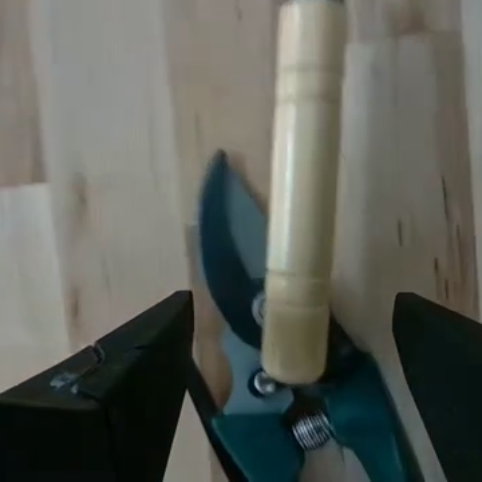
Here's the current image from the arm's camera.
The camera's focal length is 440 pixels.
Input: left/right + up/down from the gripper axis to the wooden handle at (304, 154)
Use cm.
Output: 0.1 right, then 4.1 up
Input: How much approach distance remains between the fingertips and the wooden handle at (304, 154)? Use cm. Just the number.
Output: 0.5
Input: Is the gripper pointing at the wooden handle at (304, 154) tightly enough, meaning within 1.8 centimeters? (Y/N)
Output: N
